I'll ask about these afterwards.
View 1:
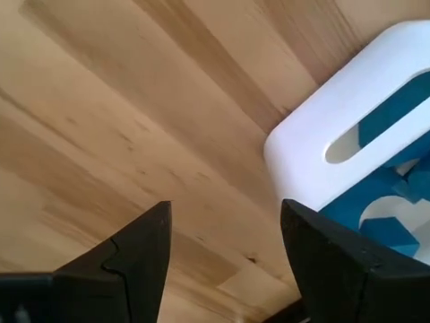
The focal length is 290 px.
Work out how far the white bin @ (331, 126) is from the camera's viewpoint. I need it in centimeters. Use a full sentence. Judging by eye, the white bin @ (331, 126) is 15 cm from the camera.
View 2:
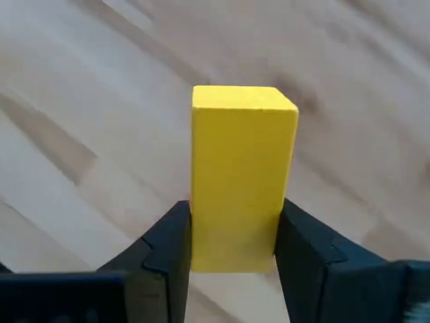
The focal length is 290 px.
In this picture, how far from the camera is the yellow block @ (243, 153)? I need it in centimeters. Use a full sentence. The yellow block @ (243, 153) lies at roughly 8 cm from the camera.
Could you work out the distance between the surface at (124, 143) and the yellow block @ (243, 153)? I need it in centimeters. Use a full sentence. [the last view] Measured point to point, the surface at (124, 143) and the yellow block @ (243, 153) are 15 cm apart.
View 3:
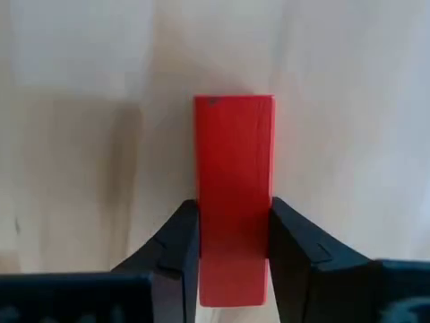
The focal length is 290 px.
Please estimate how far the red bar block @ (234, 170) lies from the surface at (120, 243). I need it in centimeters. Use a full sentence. The distance of the red bar block @ (234, 170) from the surface at (120, 243) is about 6 cm.
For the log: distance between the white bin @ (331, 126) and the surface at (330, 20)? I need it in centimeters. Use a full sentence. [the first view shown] The distance of the white bin @ (331, 126) from the surface at (330, 20) is about 6 cm.
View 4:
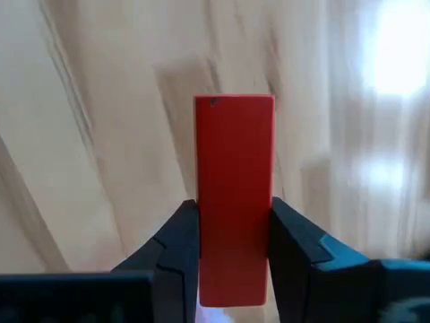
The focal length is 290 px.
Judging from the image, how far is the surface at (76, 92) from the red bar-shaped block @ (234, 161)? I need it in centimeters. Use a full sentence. Between the surface at (76, 92) and the red bar-shaped block @ (234, 161), the distance is 11 cm.
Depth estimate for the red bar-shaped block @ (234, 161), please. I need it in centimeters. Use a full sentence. The depth at the red bar-shaped block @ (234, 161) is 9 cm.
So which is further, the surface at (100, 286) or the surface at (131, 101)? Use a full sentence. Between the surface at (100, 286) and the surface at (131, 101), the object deeper in the scene is the surface at (131, 101).
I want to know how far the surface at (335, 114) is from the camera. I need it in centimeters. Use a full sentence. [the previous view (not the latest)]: Seen from the camera, the surface at (335, 114) lies at a depth of 10 cm.
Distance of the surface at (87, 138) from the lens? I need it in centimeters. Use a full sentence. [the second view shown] Seen from the camera, the surface at (87, 138) lies at a depth of 21 cm.
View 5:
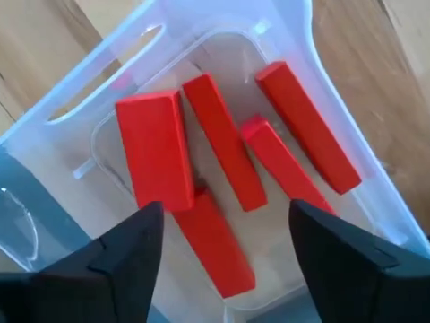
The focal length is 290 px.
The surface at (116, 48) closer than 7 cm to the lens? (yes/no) no
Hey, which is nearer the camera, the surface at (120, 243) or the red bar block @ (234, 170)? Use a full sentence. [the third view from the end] Comparing the surface at (120, 243) and the red bar block @ (234, 170), the smaller distance from the camera belongs to the red bar block @ (234, 170).
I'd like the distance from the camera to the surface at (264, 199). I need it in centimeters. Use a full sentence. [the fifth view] Looking through the camera, the surface at (264, 199) is about 18 cm away.
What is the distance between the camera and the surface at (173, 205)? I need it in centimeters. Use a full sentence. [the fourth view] The surface at (173, 205) is at a depth of 20 cm.
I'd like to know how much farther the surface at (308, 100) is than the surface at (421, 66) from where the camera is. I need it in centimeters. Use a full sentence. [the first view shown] The distance from the camera to the surface at (308, 100) exceeds that to the surface at (421, 66) by 5 cm.
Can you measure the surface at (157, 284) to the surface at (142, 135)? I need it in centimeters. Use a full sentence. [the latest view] Going straight from the surface at (157, 284) to the surface at (142, 135) covers 13 cm.
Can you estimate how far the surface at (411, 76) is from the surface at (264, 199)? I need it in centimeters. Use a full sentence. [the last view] In the real scene, the surface at (264, 199) and the surface at (411, 76) are separated by 11 cm, point to point.
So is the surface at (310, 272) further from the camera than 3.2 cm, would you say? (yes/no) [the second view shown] yes
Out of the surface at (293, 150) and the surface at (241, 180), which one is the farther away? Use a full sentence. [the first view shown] Of the surface at (293, 150) and the surface at (241, 180), the more distant from the viewpoint is the surface at (241, 180).
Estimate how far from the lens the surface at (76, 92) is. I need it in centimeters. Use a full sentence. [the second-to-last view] The surface at (76, 92) appears at a camera distance of 15 cm.
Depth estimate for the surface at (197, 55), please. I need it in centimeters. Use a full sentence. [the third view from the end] The surface at (197, 55) has a depth from the camera of 9 cm.
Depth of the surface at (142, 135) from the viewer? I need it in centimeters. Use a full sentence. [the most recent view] The camera is separated from the surface at (142, 135) by 14 cm.
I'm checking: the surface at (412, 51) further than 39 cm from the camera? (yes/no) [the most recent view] no
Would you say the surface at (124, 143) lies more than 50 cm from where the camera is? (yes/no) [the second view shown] no
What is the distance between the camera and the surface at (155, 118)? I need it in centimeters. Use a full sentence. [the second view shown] The z-distance from the camera to the surface at (155, 118) is 21 cm.
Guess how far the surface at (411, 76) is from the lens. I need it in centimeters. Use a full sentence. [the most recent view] From where the picture was taken, the surface at (411, 76) is about 17 cm away.
